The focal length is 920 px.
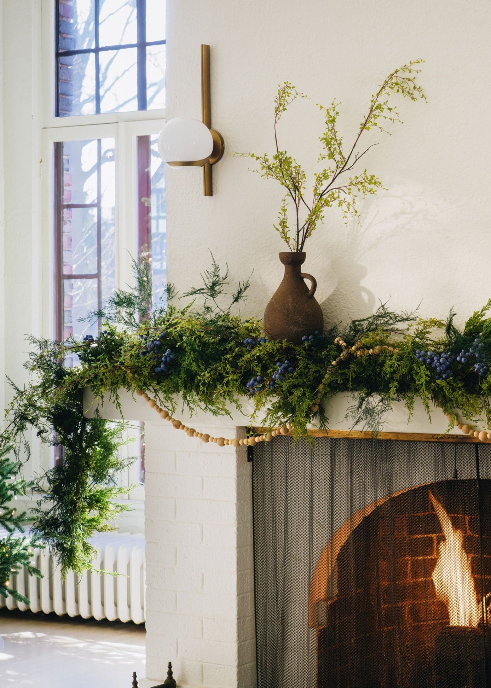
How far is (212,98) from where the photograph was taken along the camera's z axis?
3.02 metres

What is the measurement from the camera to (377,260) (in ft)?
8.96

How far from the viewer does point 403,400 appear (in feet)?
8.23

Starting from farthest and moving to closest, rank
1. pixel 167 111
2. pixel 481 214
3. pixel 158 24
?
pixel 158 24 > pixel 167 111 > pixel 481 214

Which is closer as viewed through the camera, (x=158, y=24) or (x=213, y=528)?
(x=213, y=528)

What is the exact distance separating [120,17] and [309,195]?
91.5 inches

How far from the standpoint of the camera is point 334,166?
111 inches

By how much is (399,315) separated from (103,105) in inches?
103

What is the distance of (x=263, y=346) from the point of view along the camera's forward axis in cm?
264

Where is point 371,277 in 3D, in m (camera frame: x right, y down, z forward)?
(0.38, -0.20, 2.74)

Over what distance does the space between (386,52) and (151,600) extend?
1.89 metres

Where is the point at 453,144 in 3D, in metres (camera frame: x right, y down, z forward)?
(0.59, -0.57, 2.63)

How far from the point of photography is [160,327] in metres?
2.86

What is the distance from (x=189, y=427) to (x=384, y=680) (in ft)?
3.20

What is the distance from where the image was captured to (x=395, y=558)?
2749 millimetres

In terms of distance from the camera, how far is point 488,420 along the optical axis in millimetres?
2372

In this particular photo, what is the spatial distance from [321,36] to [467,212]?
0.73m

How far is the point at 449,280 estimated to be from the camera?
2.63 meters

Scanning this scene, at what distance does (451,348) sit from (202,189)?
1.06m

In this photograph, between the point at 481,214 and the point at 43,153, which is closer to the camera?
the point at 481,214

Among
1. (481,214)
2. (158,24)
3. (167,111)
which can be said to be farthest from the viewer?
(158,24)

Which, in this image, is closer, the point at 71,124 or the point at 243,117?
the point at 243,117

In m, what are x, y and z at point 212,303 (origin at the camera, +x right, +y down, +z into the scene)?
(-0.11, -0.13, 3.01)
